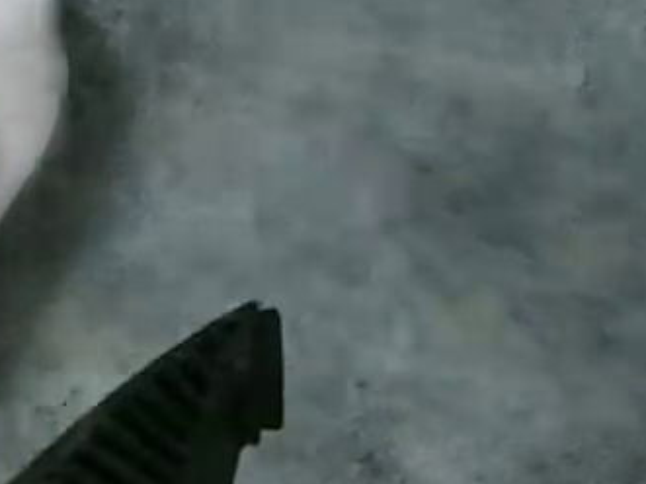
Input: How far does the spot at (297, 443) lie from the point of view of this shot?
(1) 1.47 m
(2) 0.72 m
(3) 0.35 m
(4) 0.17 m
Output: 4
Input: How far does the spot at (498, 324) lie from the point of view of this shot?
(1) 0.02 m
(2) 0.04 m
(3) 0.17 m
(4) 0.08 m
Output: 3
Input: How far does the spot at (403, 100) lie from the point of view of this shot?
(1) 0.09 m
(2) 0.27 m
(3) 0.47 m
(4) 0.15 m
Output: 4
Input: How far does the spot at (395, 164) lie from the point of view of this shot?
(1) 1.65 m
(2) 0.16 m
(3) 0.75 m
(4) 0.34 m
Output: 2
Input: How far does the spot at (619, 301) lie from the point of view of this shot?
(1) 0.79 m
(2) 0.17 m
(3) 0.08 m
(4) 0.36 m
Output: 2
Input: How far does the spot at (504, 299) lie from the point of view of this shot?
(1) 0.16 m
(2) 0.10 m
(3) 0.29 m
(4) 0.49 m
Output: 1
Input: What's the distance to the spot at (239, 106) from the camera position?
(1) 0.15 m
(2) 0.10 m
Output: 1
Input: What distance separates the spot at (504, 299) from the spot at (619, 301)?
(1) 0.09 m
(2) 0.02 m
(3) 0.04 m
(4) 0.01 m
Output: 2
